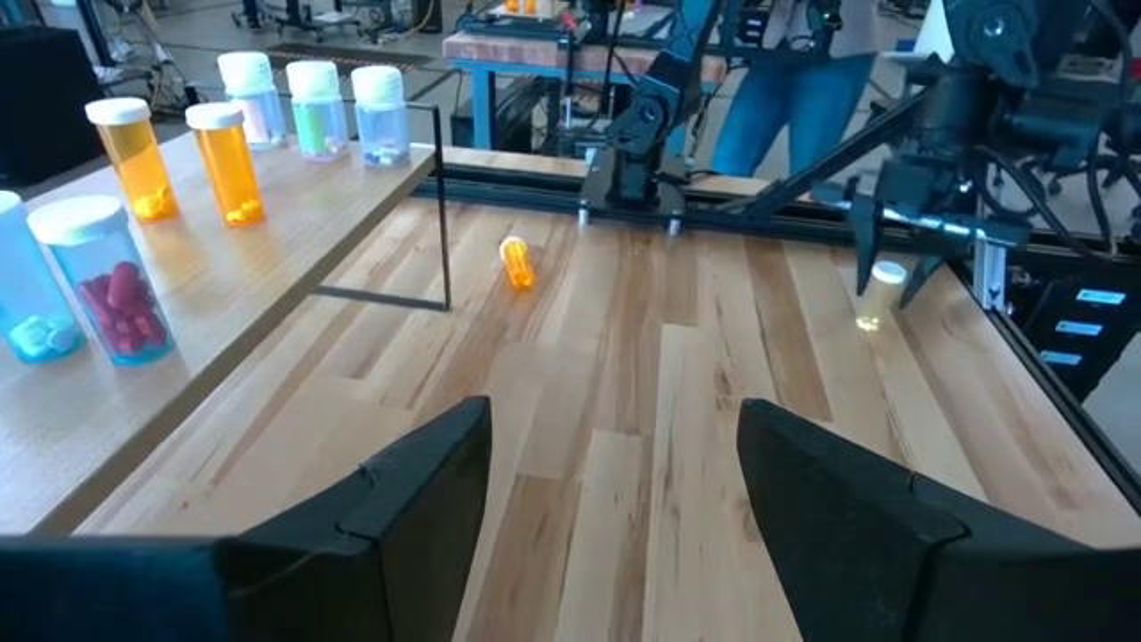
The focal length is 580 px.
Query: What's the span of the yellow medicine bottle at (216, 118) along its longest direction? Report lengths in meters.
Result: 0.066 m.
Query: Looking at this photo, is the orange bottle at (512, 248) or the yellow medicine bottle at (216, 118) farther from where the picture was taken?
Result: The orange bottle.
Query: Let me check the distance from the yellow medicine bottle at (216, 118) to the small bottle at (116, 115). Report lengths in meters.
Result: 0.051 m.
